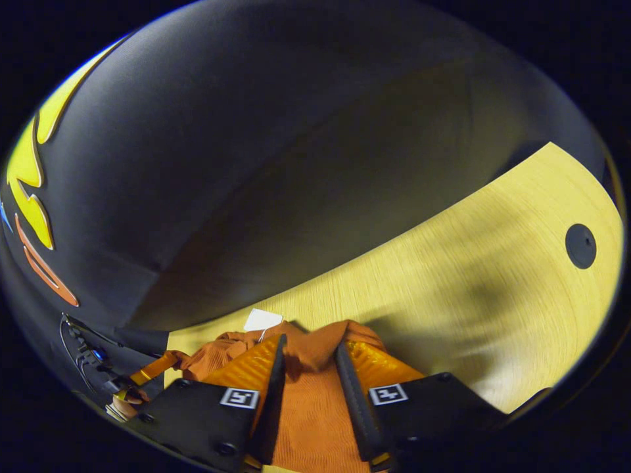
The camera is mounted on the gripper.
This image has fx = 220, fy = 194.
Work out which of the spot at (280,190) and the spot at (478,230) is closer to the camera. -> the spot at (280,190)
depth of the spot at (319,171) -> about 15.2 centimetres
How far into the scene is the spot at (351,140), counting from the camera? -> about 13.4 centimetres
Straight-line distance, the spot at (478,230) to the spot at (192,204)? -> about 30.1 centimetres
How far from the spot at (319,171) is the spot at (319,181)? -> about 1.1 centimetres
From the camera's point of view, is the spot at (181,330) or the spot at (319,181) farther away? -> the spot at (181,330)
